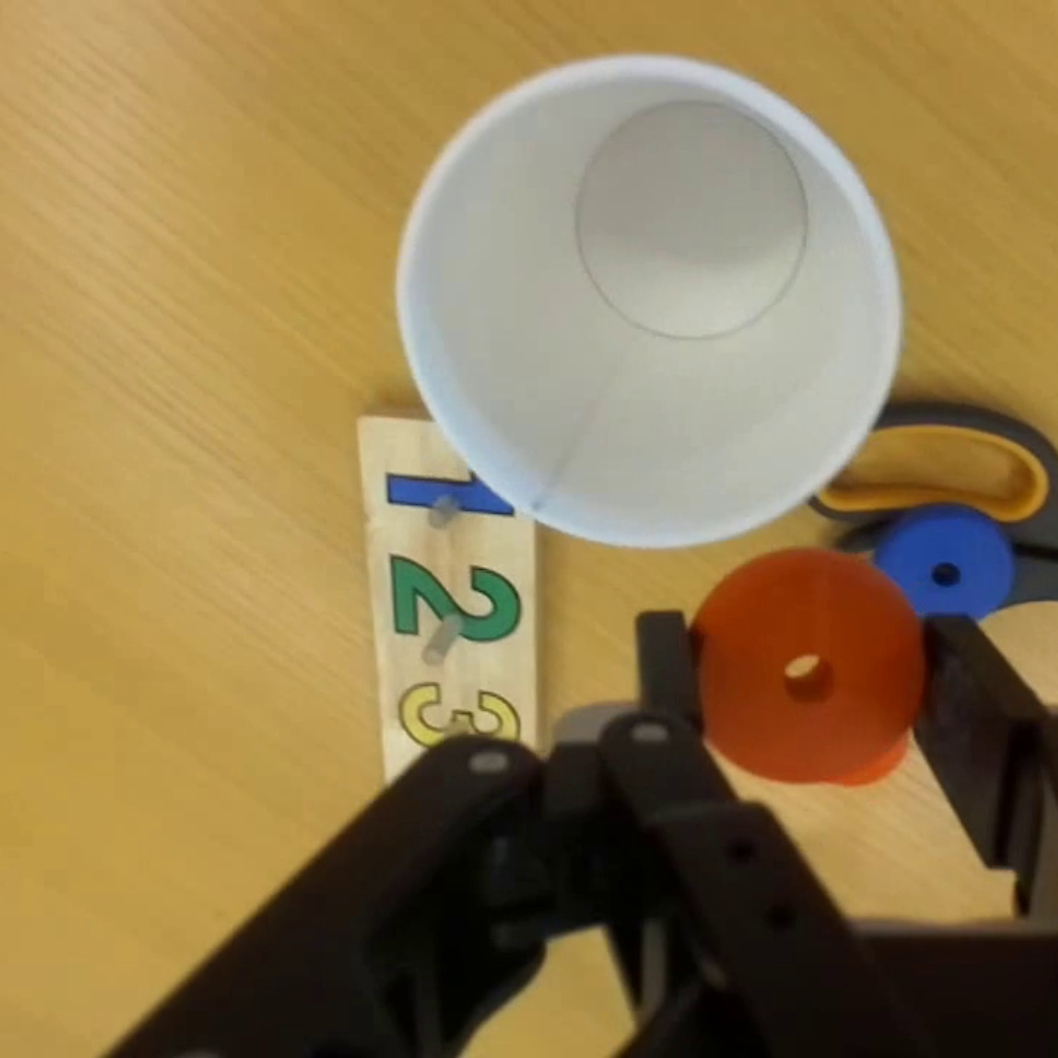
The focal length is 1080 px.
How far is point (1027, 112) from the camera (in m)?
0.263
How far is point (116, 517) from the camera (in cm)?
35.7
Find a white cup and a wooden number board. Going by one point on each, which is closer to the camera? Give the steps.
White cup: at (650, 291), depth ≈ 27.7 cm
Wooden number board: at (448, 570), depth ≈ 33.3 cm
Compare the depths: 27.7 < 33.3
Closer to the camera: white cup
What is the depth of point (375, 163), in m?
0.293
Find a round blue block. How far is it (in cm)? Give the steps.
Position in the image: (944, 548)
Edge pixels: (908, 513), (994, 609)
Apparent size = √((994 − 908)² + (609 − 513)²) = 129 px
Actual size ≈ 3.6 cm
Depth = focal length × actual size / apparent size = 1080 × 3.6 / 129 = 30.1 cm
